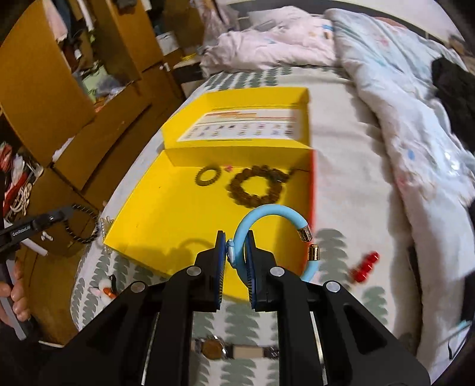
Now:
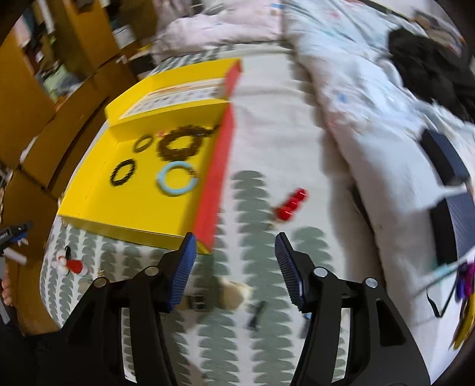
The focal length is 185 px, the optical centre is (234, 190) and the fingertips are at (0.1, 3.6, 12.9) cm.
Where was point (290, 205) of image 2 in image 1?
[365, 268]
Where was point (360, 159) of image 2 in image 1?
[425, 228]
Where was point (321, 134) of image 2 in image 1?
[390, 192]
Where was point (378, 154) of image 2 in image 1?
[439, 225]
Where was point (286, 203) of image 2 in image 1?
[362, 265]
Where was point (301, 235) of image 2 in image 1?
[369, 294]
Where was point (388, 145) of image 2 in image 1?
[446, 215]
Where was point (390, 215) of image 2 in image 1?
[438, 282]
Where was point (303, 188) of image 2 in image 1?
[377, 251]
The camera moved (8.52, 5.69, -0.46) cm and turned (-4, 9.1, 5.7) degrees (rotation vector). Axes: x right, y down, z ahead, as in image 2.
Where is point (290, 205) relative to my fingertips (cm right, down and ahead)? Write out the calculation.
Same point in image 1: (365, 268)
Lens distortion: too large to triangulate
Depth by eye ~ 22.5 cm
Right of the camera ~ 7.1 cm
Down from the camera ~ 1.9 cm
From the fingertips = (right, down, depth) - fingertips = (7.1, 1.9, 22.5) - (0.1, 3.6, 12.9) = (7.0, -1.7, 9.6) cm
Between the fingers? no
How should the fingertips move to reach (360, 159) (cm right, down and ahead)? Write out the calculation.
Same point in image 1: (425, 228)
Lens distortion: too large to triangulate
Depth by eye ~ 20.8 cm
Right of the camera ~ 17.3 cm
Down from the camera ~ -4.3 cm
From the fingertips = (right, down, depth) - fingertips = (17.3, -4.3, 20.8) - (0.1, 3.6, 12.9) = (17.2, -7.9, 7.9) cm
Between the fingers? no
